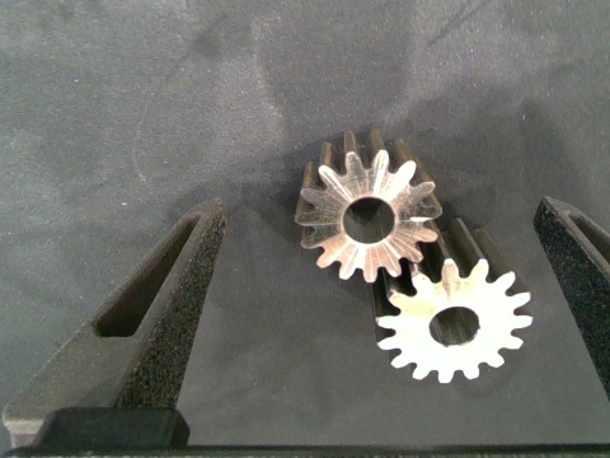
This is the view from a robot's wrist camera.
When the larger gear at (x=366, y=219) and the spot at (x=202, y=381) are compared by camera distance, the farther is the spot at (x=202, y=381).
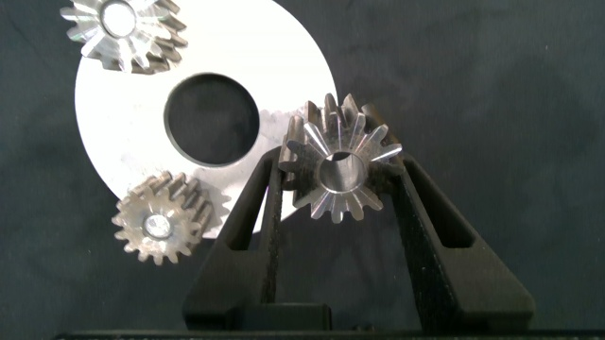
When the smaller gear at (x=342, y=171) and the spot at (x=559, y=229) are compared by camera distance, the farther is the spot at (x=559, y=229).
